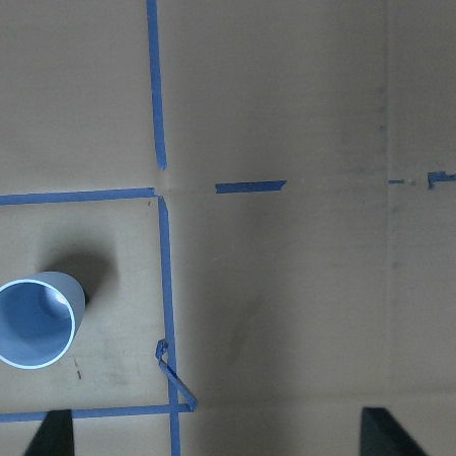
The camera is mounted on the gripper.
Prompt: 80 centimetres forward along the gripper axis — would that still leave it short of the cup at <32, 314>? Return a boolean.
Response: false

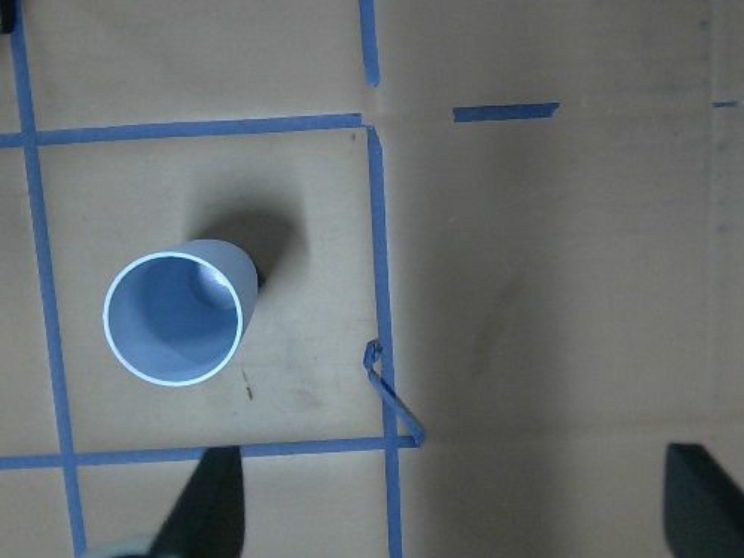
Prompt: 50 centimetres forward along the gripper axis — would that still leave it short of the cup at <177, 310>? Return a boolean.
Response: false

